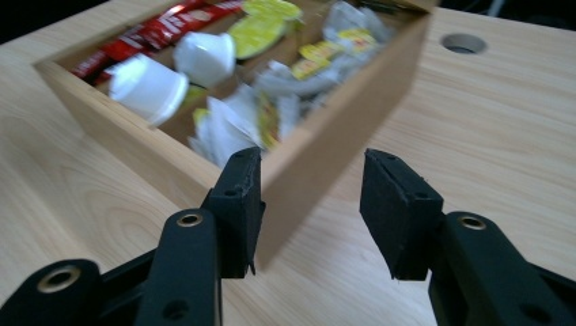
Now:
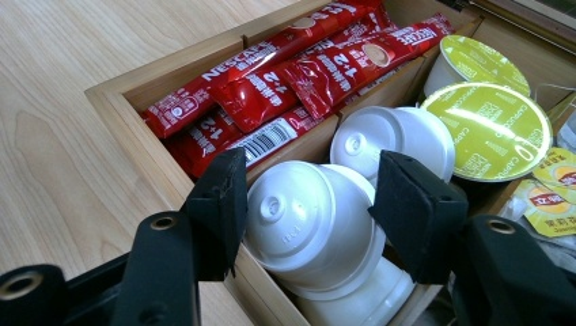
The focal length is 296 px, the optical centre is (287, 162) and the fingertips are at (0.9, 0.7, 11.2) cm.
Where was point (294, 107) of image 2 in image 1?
[149, 48]
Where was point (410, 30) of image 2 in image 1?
[227, 2]
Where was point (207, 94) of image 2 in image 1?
[101, 53]
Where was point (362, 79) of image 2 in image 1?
[189, 27]
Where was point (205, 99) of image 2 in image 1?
[101, 56]
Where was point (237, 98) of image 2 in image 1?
[115, 48]
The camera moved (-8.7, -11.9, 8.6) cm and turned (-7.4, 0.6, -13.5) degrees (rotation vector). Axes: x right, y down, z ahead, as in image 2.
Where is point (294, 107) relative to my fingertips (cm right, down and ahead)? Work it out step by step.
Same point in image 1: (149, 48)
Lens distortion: small
Without the rotation = (149, 48) rotated by (7.4, -0.6, 13.5) degrees = (173, -31)
Parallax in y = -31 - 107 = -138 px
Pixels from centre = -31 - 162 = -193 px
Depth = (focal length * move down - pixels from centre * move ahead) / parallax = (296 * (-11.9) - (-193) * 8.6) / (-138) = (-3522.4 - (-1659.8)) / (-138) = -1862.6 / (-138) = 13.5 cm
Right of the camera = (x - centre x) * depth / focal length = (294 - 287) * 13.5 / 296 = 0.3 cm
Down from the camera = (y - centre y) * depth / focal length = (107 - 162) * 13.5 / 296 = -2.5 cm
From the fingertips = (right, down, depth) - fingertips = (0.3, -2.5, 13.5) - (0.9, 0.7, 11.2) = (-0.6, -3.2, 2.3) cm
If I closed now, would that point be between the fingertips? no
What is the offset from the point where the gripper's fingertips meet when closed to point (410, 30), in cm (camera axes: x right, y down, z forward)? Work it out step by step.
Same point in image 1: (227, 2)
Lens distortion: small
Without the rotation = (227, 2) rotated by (7.4, -0.6, 13.5) degrees = (266, -63)
Parallax in x = 266 - 410 = -144 px
Pixels from centre = 266 - 287 = -21 px
Depth = (focal length * move right - pixels from centre * move ahead) / parallax = (296 * (-8.7) - (-21) * 8.6) / (-144) = (-2575.2 - (-180.6)) / (-144) = -2394.6 / (-144) = 16.6 cm
Right of the camera = (x - centre x) * depth / focal length = (410 - 287) * 16.6 / 296 = 6.9 cm
Down from the camera = (y - centre y) * depth / focal length = (30 - 162) * 16.6 / 296 = -7.4 cm
From the fingertips = (right, down, depth) - fingertips = (6.9, -7.4, 16.6) - (0.9, 0.7, 11.2) = (6.0, -8.1, 5.4) cm
If I closed now, would that point be between the fingertips? no
